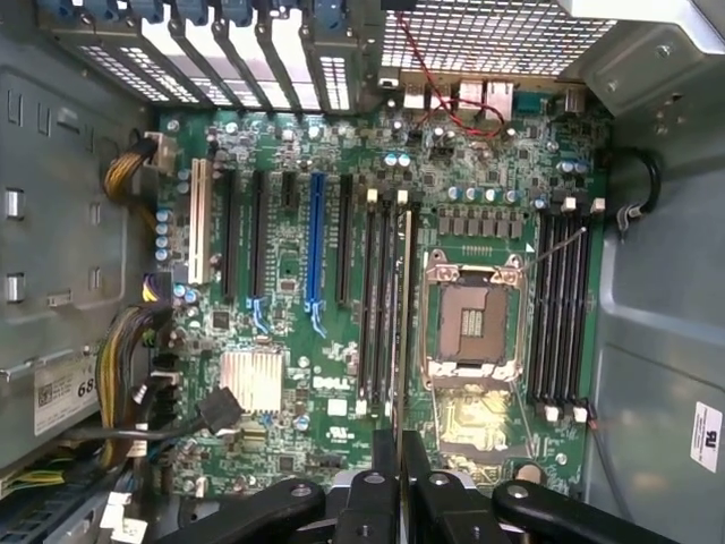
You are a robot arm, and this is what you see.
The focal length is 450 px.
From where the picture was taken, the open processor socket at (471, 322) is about 327 millimeters away.
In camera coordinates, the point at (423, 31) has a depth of 228 millimeters.
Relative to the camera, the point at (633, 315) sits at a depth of 289 millimeters.
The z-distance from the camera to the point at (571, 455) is 334 millimeters.
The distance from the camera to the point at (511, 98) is 289 millimeters.
